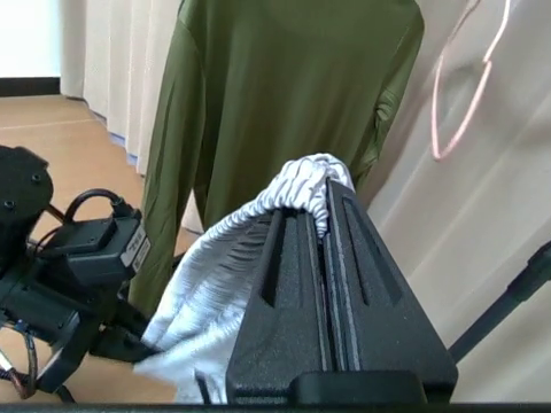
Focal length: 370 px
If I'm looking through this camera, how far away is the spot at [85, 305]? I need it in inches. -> 11.6 inches
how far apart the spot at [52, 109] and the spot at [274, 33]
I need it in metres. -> 1.478 metres
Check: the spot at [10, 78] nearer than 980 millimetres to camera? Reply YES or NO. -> NO
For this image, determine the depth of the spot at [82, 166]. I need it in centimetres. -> 142.1 centimetres
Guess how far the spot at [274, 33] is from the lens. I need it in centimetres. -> 53.4 centimetres
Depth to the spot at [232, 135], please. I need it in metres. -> 0.631 metres
